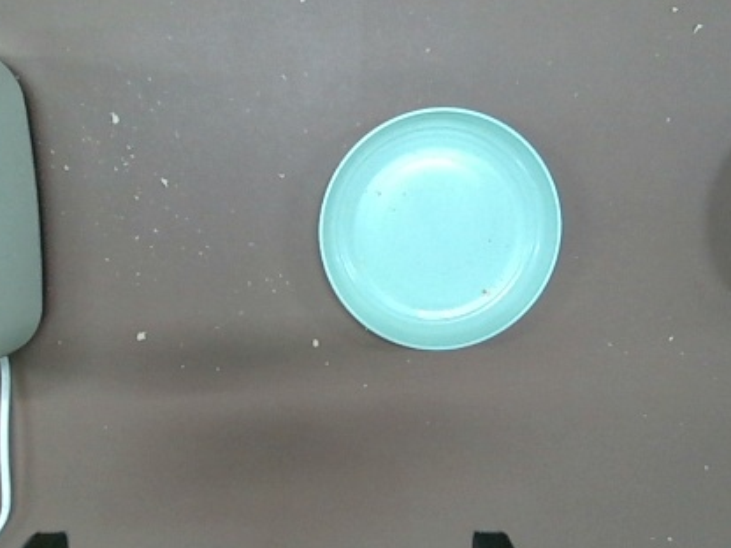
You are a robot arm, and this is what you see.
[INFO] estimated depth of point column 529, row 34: 567 millimeters.
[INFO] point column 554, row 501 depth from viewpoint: 629 millimeters.
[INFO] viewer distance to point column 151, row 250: 568 millimeters.
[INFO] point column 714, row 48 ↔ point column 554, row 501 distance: 412 millimeters.
